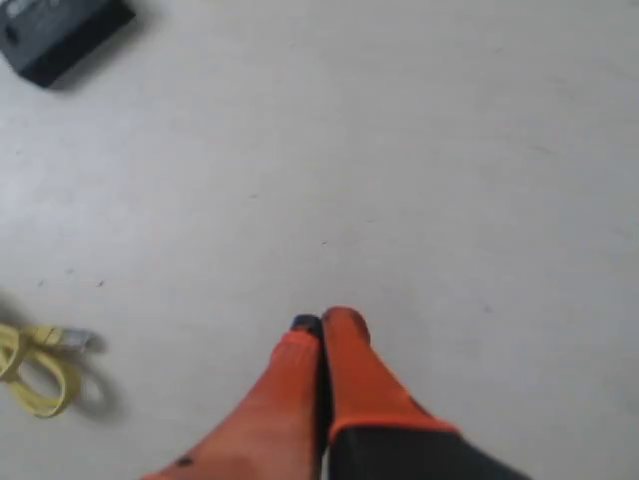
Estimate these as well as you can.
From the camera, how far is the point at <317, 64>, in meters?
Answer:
0.311 meters from the camera.
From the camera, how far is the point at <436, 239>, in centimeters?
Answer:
27.9 centimeters, roughly.
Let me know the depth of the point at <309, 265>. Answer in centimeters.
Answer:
Around 28.8 centimeters.
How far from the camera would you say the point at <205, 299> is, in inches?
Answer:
Estimated at 11.6 inches.
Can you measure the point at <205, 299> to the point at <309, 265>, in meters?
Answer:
They're about 0.066 meters apart.
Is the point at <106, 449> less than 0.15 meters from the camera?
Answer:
No
